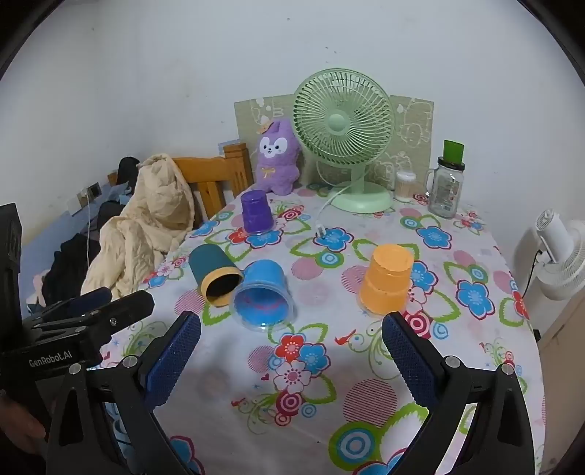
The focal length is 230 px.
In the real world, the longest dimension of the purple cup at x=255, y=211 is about 9 cm.
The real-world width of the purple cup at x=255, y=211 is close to 6 cm.
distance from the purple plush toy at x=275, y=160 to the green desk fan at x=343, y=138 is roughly 24 cm
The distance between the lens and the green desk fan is 38 cm.
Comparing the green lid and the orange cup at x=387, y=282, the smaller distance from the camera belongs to the orange cup.
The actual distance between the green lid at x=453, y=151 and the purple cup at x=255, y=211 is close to 46 cm.
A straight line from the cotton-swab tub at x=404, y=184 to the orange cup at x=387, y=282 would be 38 cm long.
